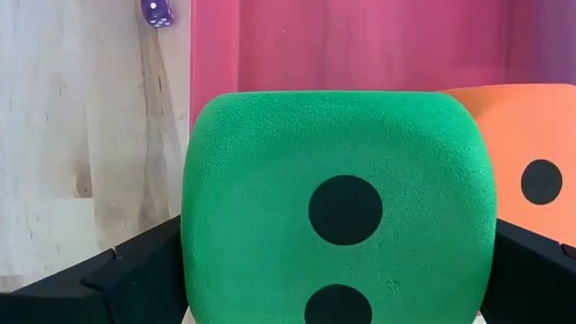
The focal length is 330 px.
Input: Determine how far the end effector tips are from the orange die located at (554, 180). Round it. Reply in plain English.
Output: It's 0.09 metres.
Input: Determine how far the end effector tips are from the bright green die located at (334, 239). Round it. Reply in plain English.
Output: It's 0.03 metres.
